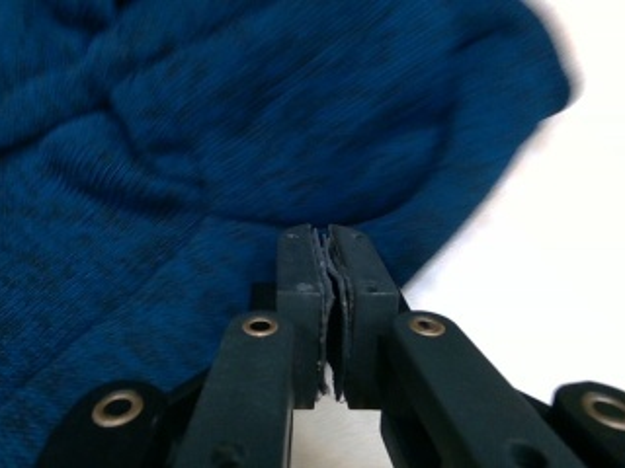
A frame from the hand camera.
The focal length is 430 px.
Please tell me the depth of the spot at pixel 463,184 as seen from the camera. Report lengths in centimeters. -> Roughly 11.7 cm.
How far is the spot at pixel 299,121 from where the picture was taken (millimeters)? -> Estimated at 118 mm.
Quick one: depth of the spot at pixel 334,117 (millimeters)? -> I'd estimate 119 mm.
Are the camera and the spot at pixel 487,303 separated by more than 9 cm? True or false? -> true
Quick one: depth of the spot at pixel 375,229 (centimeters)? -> The camera is 11.0 cm from the spot at pixel 375,229.
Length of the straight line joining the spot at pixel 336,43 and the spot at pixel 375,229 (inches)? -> It's about 2.0 in.
